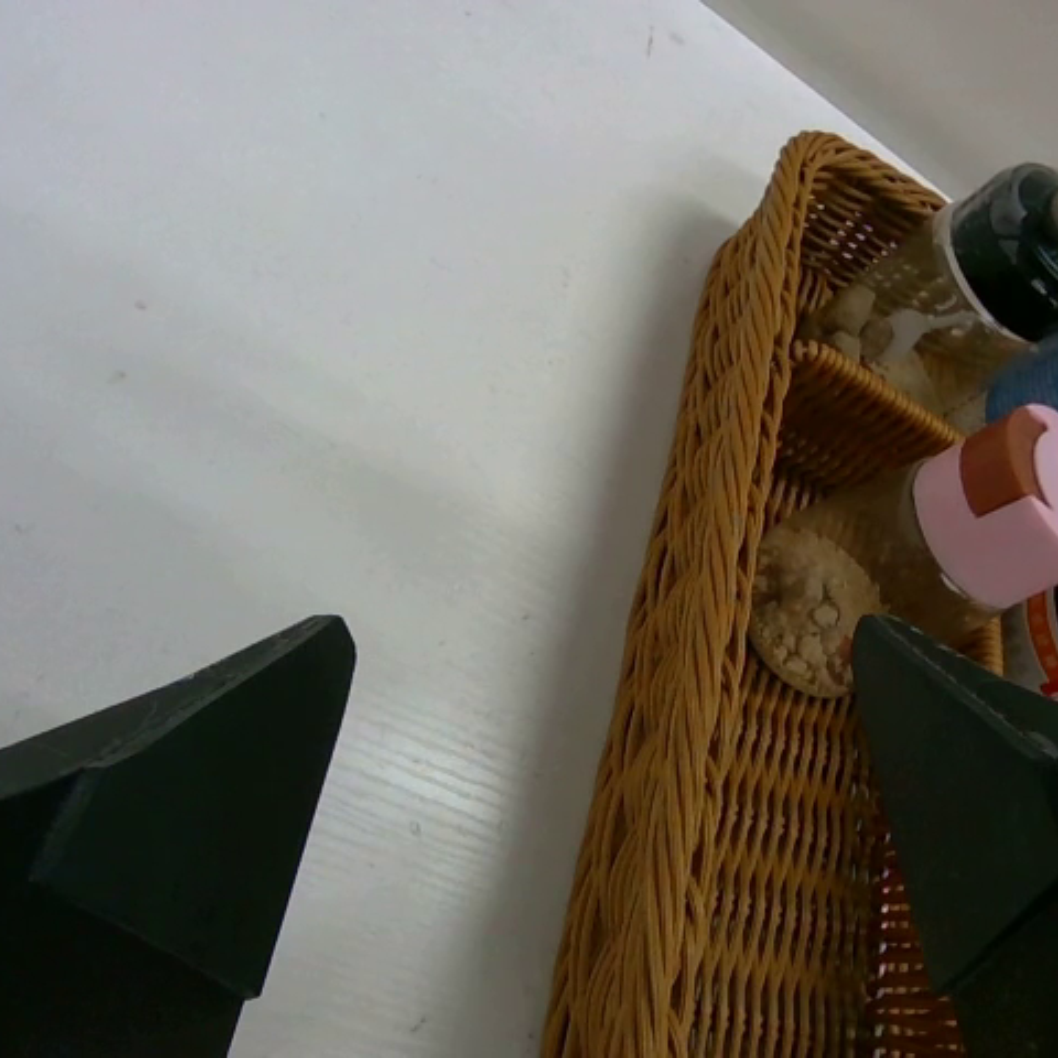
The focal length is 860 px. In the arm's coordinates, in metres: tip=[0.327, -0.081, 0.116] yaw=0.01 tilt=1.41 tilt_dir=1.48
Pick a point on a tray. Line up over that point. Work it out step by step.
Tray: pixel (737, 924)
Going straight down, the gripper lands at: (411, 764)
Offset right in the image ≈ 0.098 m
Offset up in the image ≈ -0.036 m
Image right, in the arm's axes = (cos(yaw), sin(yaw)) = (cos(0.01), sin(0.01)) = (1.000, 0.010)
Image up, in the arm's axes = (-sin(yaw), cos(yaw)) = (-0.010, 1.000)
Move = offset right × image right + offset up × image up = 0.098 × (1.000, 0.010) + (-0.036) × (-0.010, 1.000) = (0.098, -0.035) m
Target = tip + move = (0.327, -0.081) + (0.098, -0.035) = (0.425, -0.116) m
Distance to move = √(0.098² + (-0.035)²) = 0.104 m
Already lined up (within 0.02 m)? 0.104 ≥ 0.02, so no
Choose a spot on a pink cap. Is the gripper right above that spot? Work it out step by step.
Pink cap: pixel (1021, 512)
Going straight down, the gripper lands at: (411, 764)
Offset right in the image ≈ 0.111 m
Offset up in the image ≈ 0.050 m
Image right, in the arm's axes = (cos(yaw), sin(yaw)) = (cos(0.01), sin(0.01)) = (1.000, 0.010)
Image up, in the arm's axes = (-sin(yaw), cos(yaw)) = (-0.010, 1.000)
Move = offset right × image right + offset up × image up = 0.111 × (1.000, 0.010) + 0.050 × (-0.010, 1.000) = (0.111, 0.051) m
Target = tip + move = (0.327, -0.081) + (0.111, 0.051) = (0.438, -0.030) m
Distance to move = √(0.111² + 0.051²) = 0.122 m
Lined up (within 0.02 m)? 0.122 ≥ 0.02, so no
